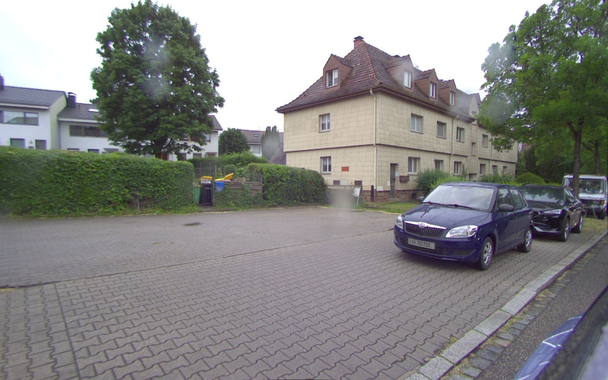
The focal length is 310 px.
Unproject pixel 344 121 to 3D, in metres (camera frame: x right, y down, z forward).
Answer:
(2.67, -3.78, 19.03)

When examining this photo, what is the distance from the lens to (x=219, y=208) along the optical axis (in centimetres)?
1322

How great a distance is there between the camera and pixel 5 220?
8.86 meters

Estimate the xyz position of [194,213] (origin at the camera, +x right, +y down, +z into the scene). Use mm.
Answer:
(-4039, 1012, 12035)

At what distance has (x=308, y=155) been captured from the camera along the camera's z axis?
70.7 ft

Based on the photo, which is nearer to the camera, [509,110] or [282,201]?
[509,110]

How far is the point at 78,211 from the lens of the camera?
10.4 metres

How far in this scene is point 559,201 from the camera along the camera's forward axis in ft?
28.7

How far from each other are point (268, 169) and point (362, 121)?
6.23 meters

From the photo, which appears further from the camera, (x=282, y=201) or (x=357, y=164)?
(x=357, y=164)

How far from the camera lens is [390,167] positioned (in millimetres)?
18284

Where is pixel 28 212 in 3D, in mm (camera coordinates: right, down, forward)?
(-8234, 749, 9542)

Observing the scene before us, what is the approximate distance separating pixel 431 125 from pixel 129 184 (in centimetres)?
1848

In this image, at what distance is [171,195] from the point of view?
40.5 ft

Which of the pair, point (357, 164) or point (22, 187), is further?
point (357, 164)

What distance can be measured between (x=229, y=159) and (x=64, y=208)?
1828cm

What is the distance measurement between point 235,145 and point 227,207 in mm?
39460

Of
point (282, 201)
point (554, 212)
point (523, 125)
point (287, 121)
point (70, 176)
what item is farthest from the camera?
point (287, 121)

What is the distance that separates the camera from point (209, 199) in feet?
47.6

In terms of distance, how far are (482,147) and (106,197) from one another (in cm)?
2914

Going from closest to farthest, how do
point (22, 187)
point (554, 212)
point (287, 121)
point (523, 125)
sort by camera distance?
point (554, 212) < point (22, 187) < point (523, 125) < point (287, 121)

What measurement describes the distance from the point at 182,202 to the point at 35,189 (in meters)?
4.54

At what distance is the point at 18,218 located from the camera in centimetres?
918
